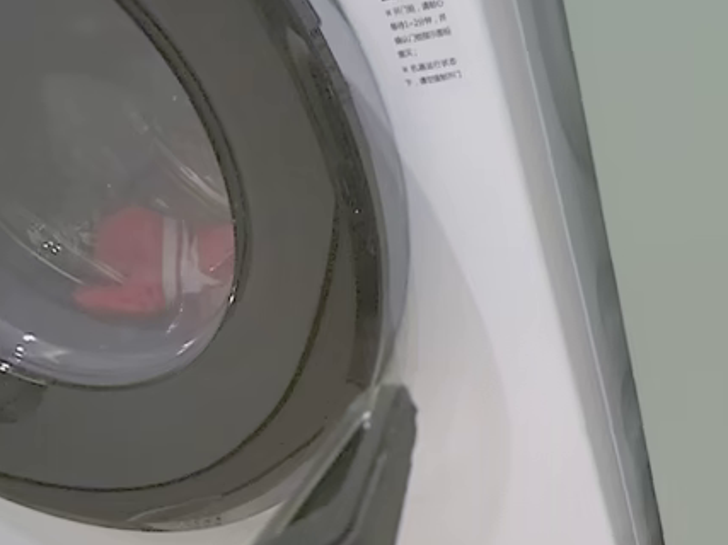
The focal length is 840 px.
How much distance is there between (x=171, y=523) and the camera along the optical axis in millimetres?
631

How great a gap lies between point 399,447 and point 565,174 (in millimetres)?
382

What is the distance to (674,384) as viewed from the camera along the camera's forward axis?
1.620ft

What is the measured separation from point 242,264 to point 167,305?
188mm

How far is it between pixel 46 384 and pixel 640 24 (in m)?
0.478

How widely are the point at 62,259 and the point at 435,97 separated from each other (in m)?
0.365

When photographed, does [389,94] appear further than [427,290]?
No

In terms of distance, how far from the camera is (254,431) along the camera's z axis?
0.561 m

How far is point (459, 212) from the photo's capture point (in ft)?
1.557

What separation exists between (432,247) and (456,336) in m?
0.060

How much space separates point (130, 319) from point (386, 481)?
639 mm

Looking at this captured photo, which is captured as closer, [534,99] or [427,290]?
[534,99]

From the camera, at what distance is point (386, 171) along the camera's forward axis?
490 millimetres

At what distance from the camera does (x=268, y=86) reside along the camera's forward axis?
45.0 cm

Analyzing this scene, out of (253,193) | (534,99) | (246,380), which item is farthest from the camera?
(246,380)

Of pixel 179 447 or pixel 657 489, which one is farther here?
pixel 179 447

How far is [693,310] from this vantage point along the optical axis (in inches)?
18.36

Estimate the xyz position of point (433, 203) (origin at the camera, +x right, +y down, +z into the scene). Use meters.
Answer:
(0.040, -0.038, 0.478)

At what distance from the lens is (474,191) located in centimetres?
46.6

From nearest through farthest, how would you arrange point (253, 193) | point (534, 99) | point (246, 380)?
1. point (534, 99)
2. point (253, 193)
3. point (246, 380)

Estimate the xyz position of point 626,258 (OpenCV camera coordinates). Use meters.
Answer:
(0.149, -0.009, 0.466)

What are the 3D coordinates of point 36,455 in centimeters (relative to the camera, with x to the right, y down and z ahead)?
(-22.7, 13.3, 65.7)

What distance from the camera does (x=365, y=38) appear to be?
1.470 ft
